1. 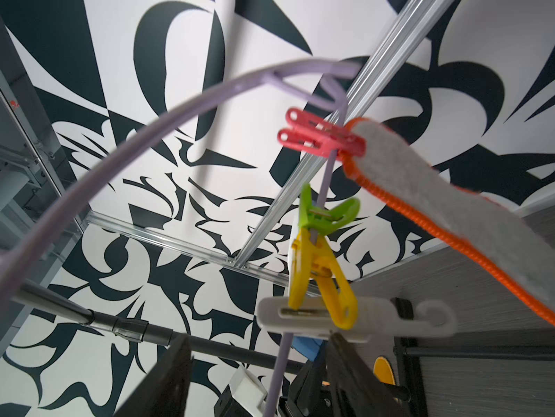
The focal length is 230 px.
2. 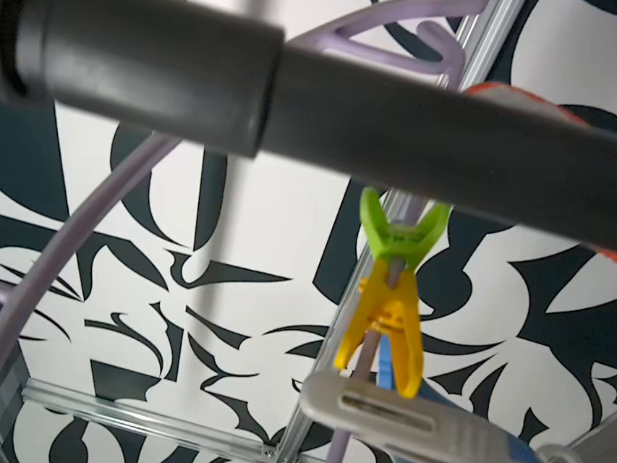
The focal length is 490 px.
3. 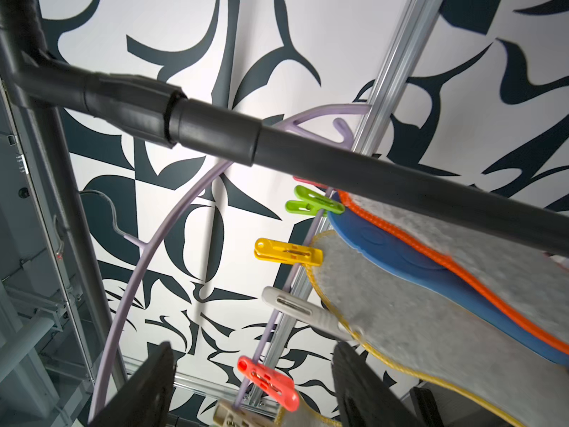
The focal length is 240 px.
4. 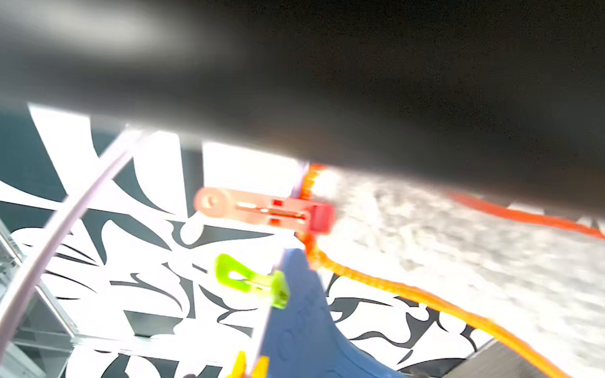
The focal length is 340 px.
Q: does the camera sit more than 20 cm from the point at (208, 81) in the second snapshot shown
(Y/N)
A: N
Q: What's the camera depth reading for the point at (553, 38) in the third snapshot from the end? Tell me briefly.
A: About 42.5 cm from the camera.
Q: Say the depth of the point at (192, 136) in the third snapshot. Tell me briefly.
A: It's 12.8 cm away.
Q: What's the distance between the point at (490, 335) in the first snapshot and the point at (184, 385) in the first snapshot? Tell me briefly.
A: Around 58.1 cm.
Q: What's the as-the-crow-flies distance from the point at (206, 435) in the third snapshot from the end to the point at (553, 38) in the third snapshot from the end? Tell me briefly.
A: Around 84.3 cm.
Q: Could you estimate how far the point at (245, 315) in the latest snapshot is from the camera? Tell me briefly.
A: Approximately 71.0 cm.
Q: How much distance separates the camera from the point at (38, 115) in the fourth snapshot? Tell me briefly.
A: Depth: 40.7 cm.
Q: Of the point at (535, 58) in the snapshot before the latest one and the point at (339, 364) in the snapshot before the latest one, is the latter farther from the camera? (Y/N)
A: N
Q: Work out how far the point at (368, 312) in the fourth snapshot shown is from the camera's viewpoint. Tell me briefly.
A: Somewhere near 68.5 cm.
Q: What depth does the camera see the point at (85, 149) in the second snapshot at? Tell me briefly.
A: 54.2 cm or so.
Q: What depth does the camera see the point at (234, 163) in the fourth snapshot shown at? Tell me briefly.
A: 43.7 cm or so.
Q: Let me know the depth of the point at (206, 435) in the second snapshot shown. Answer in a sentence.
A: The point at (206, 435) in the second snapshot shown sits about 94.6 cm away.
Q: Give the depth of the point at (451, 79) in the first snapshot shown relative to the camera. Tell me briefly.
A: Roughly 33.3 cm from the viewpoint.
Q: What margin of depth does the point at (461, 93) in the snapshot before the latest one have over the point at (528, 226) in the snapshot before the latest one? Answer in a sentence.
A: The point at (461, 93) in the snapshot before the latest one sits 21.8 cm further back.
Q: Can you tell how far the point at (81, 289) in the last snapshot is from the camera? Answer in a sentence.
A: The point at (81, 289) in the last snapshot sits about 68.1 cm away.
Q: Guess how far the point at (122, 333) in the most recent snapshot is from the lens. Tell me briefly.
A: Its depth is about 81.5 cm.
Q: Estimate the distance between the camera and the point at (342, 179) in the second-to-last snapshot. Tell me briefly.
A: 14.1 cm from the camera.
